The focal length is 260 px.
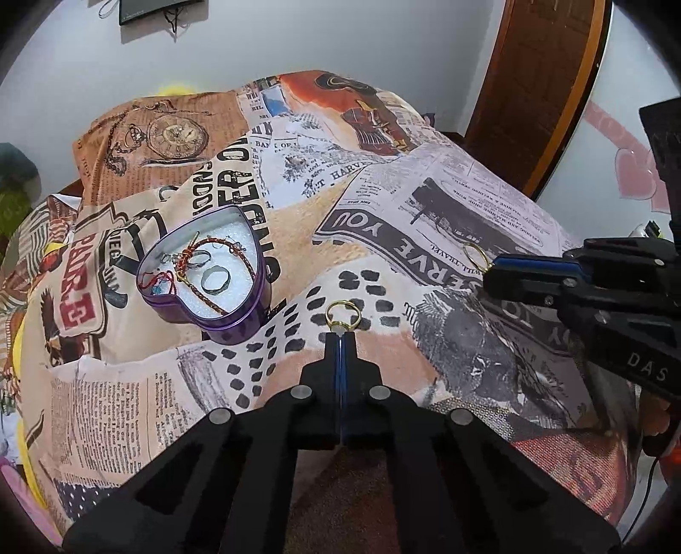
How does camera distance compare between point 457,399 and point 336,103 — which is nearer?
point 457,399

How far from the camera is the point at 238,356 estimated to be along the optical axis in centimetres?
15.4

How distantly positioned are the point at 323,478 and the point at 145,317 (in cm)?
17.1

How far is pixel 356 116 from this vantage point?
458mm

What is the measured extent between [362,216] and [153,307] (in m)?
0.163

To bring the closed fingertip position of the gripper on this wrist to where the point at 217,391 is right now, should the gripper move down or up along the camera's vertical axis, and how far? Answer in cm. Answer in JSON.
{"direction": "down", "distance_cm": 3.6}

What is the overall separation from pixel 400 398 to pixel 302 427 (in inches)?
1.26

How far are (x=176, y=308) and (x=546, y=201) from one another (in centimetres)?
134.2

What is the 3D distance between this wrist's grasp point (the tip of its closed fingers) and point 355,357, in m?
0.028

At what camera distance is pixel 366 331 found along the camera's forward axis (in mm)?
130

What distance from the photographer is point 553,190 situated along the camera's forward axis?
83.7 cm

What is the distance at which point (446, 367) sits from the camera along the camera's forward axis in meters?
0.118

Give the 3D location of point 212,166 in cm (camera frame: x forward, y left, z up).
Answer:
(25.0, 14.5, 12.1)

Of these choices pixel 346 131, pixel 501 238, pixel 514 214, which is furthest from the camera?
pixel 346 131

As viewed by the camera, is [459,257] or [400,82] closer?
[459,257]

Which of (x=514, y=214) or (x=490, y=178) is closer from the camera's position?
(x=514, y=214)

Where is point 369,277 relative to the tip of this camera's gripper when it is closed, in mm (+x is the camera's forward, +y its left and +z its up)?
(20, -17, 33)

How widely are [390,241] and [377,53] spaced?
5.055 ft

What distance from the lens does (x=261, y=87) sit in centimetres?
55.6

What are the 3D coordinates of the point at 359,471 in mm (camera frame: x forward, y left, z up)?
(83, -7, -78)

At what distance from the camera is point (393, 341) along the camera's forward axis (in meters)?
0.128

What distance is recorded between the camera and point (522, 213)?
0.248 meters

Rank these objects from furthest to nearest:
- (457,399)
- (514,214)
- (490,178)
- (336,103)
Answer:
(336,103)
(490,178)
(514,214)
(457,399)

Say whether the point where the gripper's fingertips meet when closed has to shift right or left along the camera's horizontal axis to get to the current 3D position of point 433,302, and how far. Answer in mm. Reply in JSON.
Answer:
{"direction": "right", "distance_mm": 54}

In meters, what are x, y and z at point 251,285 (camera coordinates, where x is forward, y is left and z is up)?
(0.160, 0.057, -0.007)

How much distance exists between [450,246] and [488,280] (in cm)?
6.5

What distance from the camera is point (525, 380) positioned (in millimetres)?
105
